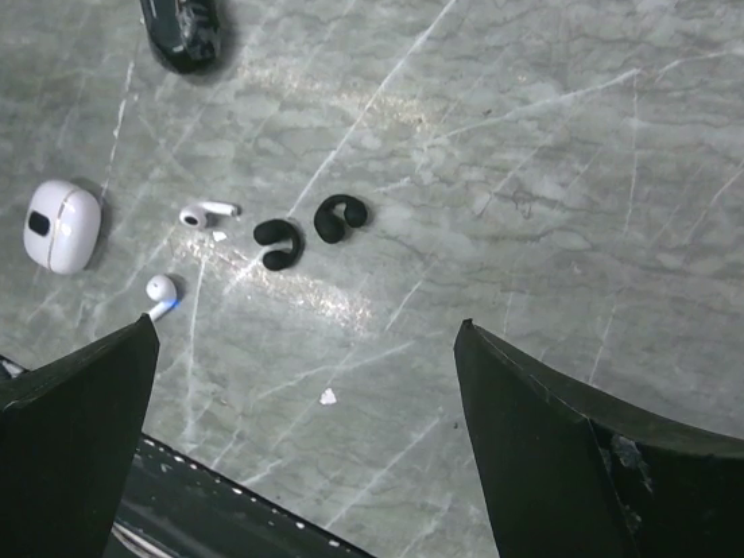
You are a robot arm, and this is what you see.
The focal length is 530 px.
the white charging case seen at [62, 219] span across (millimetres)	43
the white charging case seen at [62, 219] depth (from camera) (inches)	12.0
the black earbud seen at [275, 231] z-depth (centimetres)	27.5
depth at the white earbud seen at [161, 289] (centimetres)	30.0
